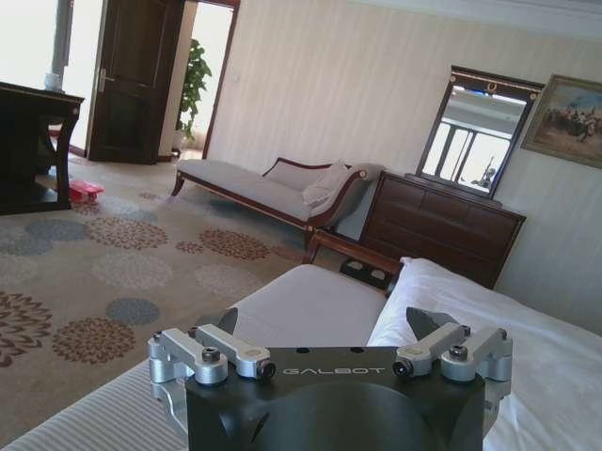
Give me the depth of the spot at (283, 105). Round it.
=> 392 cm.
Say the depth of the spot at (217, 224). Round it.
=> 333 cm.
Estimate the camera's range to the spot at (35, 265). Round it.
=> 190 cm.
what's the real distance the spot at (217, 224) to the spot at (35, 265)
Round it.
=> 158 cm.
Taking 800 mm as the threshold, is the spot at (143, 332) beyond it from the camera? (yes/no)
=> Yes.
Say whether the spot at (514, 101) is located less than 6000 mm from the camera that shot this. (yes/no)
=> Yes.
